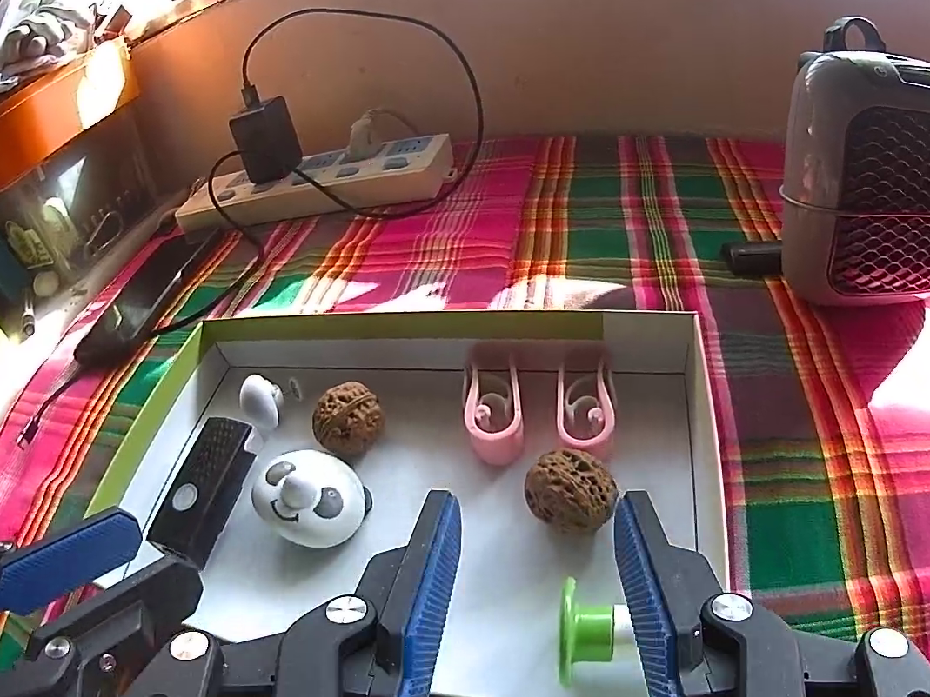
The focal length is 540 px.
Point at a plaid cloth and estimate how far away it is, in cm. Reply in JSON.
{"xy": [900, 486], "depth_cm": 17.5}
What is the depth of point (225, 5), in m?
0.369
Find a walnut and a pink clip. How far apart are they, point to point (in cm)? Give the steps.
Walnut: at (572, 494), depth ≈ 16.4 cm
Pink clip: at (494, 427), depth ≈ 20.4 cm
Offset across the image ≈ 3.2 cm
Depth offset = 20.4 − 16.4 = 4.0 cm
Total distance = √(offset across the image² + depth offset²) = √(3.2² + 4.0²) = 5.1 cm
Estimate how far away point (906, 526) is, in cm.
16.3
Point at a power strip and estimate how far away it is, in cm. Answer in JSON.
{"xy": [407, 168], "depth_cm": 36.3}
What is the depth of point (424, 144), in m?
0.393
